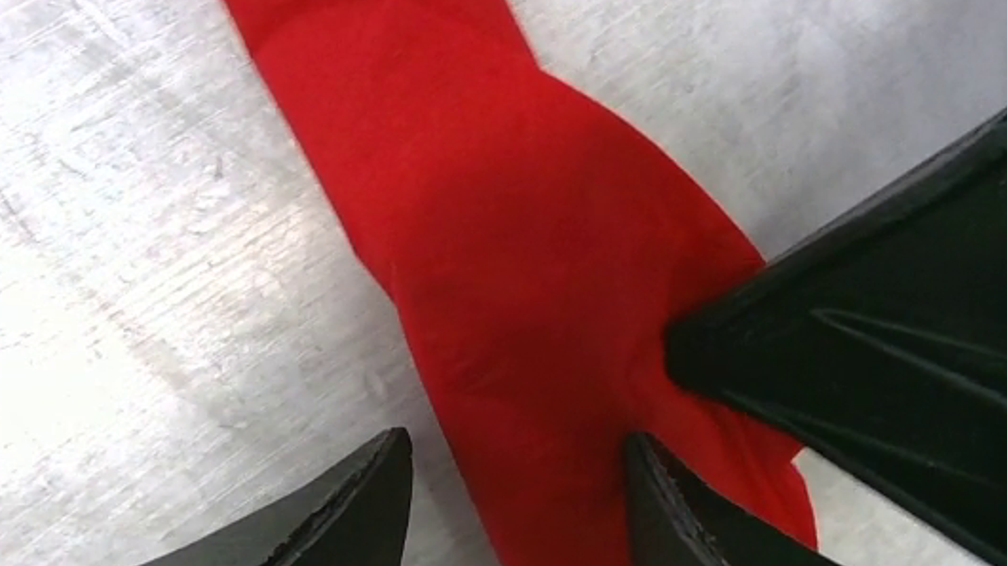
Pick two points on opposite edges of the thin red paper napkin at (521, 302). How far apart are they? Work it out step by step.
Physical size ≈ 6.6 cm
Edge pixels: (414, 355), (716, 207)
Size in pixels = √((716 - 414)² + (355 - 207)²) = 336 px
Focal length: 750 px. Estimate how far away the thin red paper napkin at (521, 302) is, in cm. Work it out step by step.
Distance from the camera = focal length · physical size / size in pixels = 750 · 6.6 / 336 = 14.7 cm
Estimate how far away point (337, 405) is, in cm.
15.1
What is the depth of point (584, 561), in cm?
15.5
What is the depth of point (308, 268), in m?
0.147
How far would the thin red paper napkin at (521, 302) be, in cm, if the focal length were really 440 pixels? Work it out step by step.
Distance from the camera = focal length · physical size / size in pixels = 440 · 6.6 / 336 = 8.6 cm
